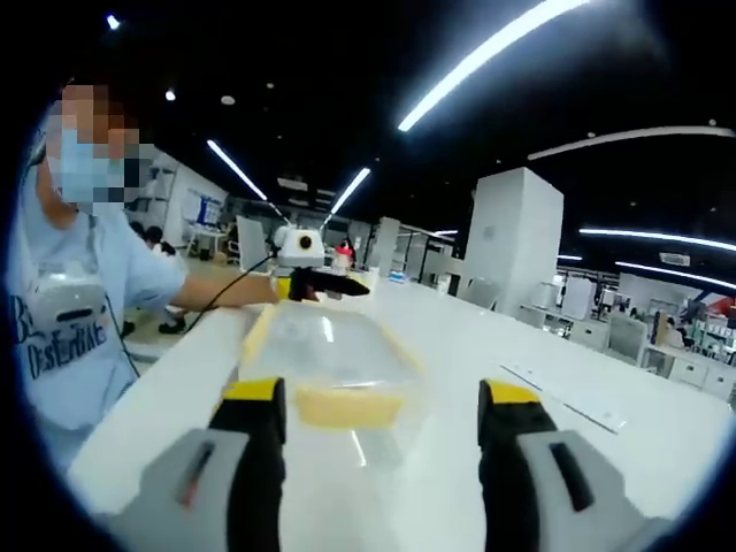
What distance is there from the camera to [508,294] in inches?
105.79

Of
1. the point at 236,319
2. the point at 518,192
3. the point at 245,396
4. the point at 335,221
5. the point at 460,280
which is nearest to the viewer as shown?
the point at 245,396

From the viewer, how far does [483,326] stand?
2.605 feet

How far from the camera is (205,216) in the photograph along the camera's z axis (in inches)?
188.68

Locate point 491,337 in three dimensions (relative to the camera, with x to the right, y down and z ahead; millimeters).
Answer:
(324, 175, 647)

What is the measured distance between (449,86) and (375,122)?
4.939 feet

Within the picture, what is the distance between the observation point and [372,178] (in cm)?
485.7

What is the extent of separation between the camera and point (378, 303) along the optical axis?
84.4cm

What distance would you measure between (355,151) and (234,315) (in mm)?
4145

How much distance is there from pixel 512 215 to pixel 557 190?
1.191m

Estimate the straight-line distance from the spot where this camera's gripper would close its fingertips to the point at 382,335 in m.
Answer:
0.132

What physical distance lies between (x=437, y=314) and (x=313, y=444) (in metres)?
0.734

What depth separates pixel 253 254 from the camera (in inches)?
56.93

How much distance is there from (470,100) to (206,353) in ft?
9.852

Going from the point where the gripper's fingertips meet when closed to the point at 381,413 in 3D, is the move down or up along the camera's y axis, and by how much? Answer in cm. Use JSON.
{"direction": "down", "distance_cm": 2.8}

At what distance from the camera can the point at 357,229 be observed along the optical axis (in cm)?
612.6

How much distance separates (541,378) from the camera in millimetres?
363

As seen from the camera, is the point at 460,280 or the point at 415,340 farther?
the point at 460,280

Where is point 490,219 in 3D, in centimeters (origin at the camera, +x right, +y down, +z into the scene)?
(158.9, -86.3, 320.8)

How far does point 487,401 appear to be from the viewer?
8.7 cm

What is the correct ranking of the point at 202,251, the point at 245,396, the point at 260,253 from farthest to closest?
1. the point at 202,251
2. the point at 260,253
3. the point at 245,396

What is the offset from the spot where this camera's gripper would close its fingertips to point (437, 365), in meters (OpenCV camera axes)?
(0.085, 0.094, 0.262)

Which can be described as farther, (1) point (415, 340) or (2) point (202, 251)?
(2) point (202, 251)

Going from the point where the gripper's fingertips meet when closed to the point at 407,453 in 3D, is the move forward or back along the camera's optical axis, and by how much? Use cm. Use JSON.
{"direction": "forward", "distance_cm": 4.3}

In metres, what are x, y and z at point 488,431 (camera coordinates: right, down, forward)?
(0.041, 0.059, 0.073)

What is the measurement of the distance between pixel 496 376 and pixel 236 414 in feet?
1.352

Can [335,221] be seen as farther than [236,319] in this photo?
Yes
